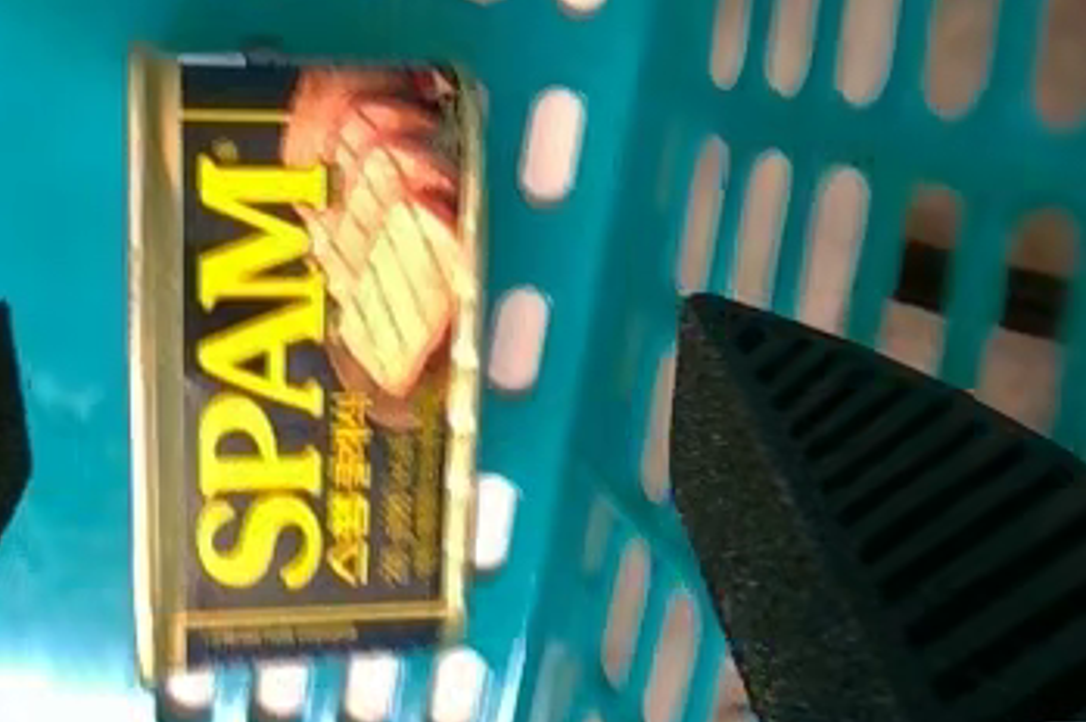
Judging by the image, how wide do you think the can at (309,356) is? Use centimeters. 4.6 cm
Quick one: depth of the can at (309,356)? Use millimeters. 166 mm
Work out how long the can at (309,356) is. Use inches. 3.3 in
